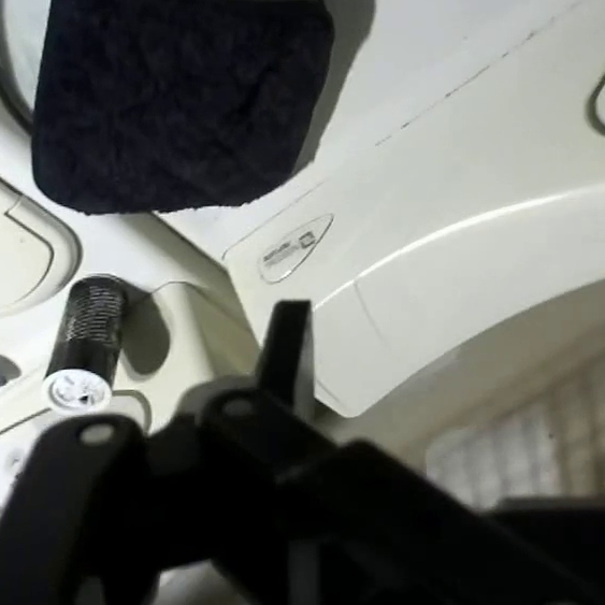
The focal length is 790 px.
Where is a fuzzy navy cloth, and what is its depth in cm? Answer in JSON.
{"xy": [182, 66], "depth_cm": 38.6}
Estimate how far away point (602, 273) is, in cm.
48.8
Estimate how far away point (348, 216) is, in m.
0.522
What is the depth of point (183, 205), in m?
0.483
